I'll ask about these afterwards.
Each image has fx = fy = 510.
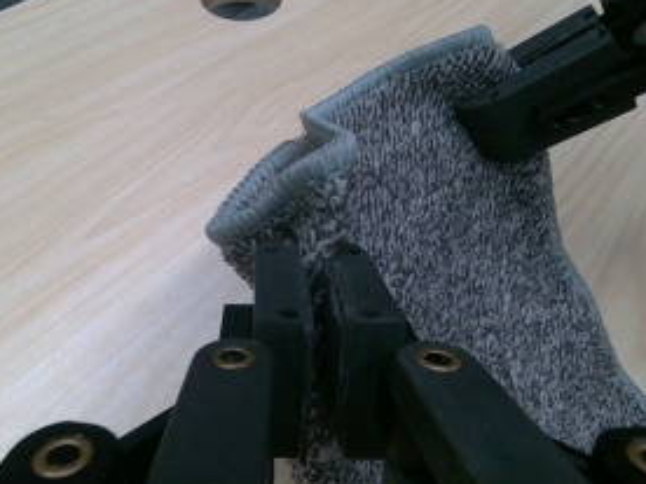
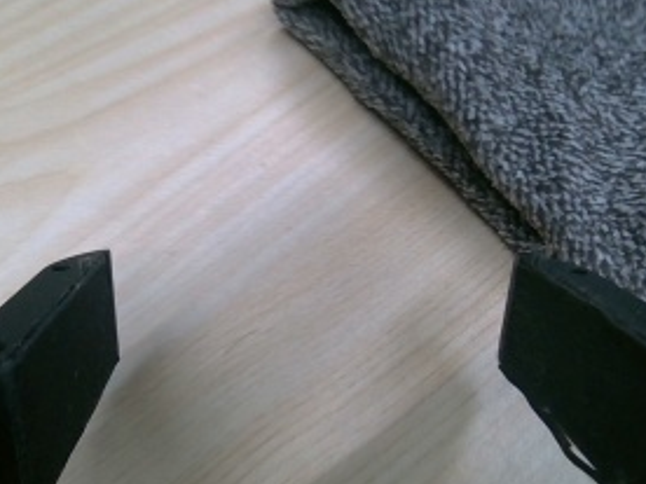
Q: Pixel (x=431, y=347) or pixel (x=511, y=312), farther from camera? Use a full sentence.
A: From the camera's viewpoint, the farther of pixel (x=431, y=347) and pixel (x=511, y=312) is pixel (x=431, y=347).
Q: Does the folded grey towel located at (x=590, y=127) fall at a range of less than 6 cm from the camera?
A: nope
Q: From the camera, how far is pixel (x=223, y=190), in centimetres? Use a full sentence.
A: Looking through the camera, pixel (x=223, y=190) is about 12.6 cm away.
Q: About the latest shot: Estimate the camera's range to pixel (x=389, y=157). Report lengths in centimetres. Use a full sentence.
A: From where the picture was taken, pixel (x=389, y=157) is about 13.5 cm away.
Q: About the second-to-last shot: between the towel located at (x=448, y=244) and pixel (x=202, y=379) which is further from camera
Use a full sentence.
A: As for the towel located at (x=448, y=244) and pixel (x=202, y=379), the farther away is the towel located at (x=448, y=244).
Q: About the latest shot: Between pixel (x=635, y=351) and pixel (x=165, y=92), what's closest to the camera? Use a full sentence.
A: Checking pixel (x=635, y=351) against pixel (x=165, y=92), the one with less depth is pixel (x=635, y=351).
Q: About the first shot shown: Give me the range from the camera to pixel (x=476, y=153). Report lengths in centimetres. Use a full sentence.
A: Relative to the camera, pixel (x=476, y=153) sits at a depth of 16.0 cm.
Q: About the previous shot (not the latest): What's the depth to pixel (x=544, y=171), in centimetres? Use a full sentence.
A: Pixel (x=544, y=171) is at a depth of 17.2 cm.
